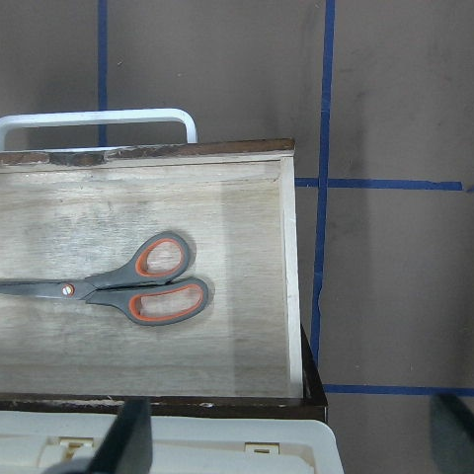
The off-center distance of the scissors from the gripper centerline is 11.2 cm to the left.
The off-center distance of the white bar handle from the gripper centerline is 11.3 cm to the left.
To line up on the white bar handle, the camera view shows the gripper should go up.
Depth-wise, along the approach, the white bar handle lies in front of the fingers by 26.5 cm.
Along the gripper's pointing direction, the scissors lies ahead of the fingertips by 23.7 cm.
